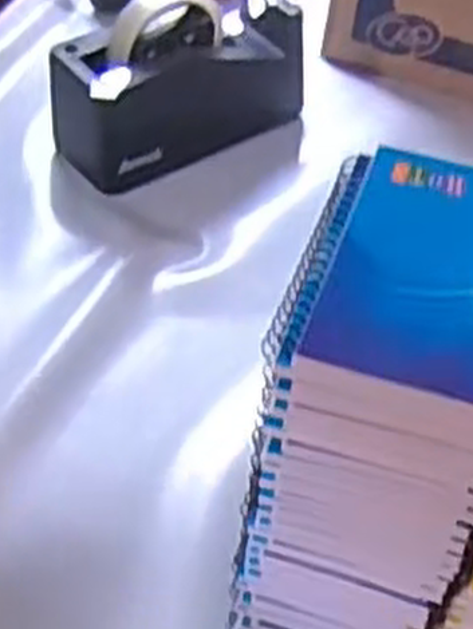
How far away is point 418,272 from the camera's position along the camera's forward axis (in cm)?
42.2

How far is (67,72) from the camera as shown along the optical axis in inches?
31.27

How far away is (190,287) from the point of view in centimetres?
75.9

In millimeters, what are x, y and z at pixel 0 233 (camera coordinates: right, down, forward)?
(-171, -58, 779)

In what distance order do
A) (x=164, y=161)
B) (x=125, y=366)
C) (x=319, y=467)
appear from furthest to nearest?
(x=164, y=161) → (x=125, y=366) → (x=319, y=467)

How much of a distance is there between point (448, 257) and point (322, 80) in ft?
1.79

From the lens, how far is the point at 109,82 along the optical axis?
0.78 meters

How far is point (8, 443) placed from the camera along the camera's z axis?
0.67 metres

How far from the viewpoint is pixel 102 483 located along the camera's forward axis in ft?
2.12

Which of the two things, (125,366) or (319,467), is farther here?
(125,366)

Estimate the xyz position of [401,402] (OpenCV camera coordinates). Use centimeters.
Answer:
(5.9, 3.2, 38.6)

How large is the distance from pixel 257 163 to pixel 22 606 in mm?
425

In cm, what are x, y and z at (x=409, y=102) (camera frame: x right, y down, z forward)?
(14.4, -17.4, 93.9)

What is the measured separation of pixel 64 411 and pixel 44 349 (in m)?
0.05

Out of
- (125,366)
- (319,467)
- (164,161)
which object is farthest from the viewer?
(164,161)

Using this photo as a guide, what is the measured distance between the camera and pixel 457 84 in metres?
0.95

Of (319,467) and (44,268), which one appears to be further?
(44,268)

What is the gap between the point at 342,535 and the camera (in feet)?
1.49

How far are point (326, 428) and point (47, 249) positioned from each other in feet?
1.36

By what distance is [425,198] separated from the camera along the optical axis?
453mm

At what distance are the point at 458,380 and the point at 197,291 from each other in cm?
39.0

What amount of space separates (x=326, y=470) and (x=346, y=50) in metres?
0.60
